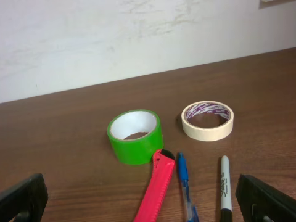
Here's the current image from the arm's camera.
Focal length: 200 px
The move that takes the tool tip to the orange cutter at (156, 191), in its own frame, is 1.7 centimetres to the right, 13.8 centimetres down and 12.6 centimetres forward.
